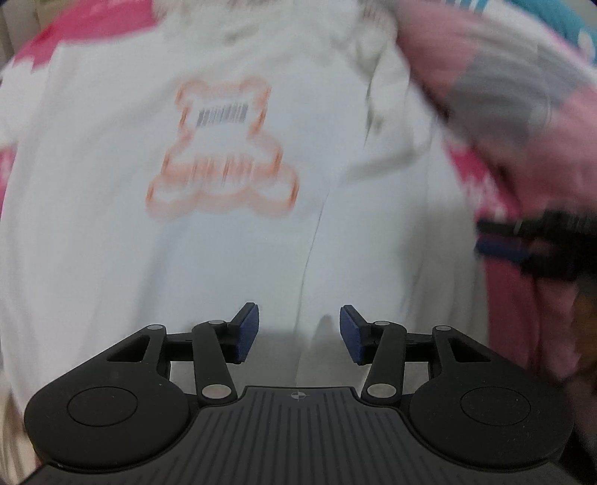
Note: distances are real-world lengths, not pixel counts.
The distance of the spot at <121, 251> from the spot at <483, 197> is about 17.1 inches.
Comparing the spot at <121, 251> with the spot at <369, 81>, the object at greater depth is the spot at <369, 81>.
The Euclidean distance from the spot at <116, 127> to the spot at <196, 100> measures 3.5 inches.
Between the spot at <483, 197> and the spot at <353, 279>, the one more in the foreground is the spot at <353, 279>.
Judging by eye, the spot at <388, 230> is 9.8 inches from the camera.
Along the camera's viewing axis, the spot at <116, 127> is 8.6 inches out.
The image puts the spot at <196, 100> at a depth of 9.8 inches.
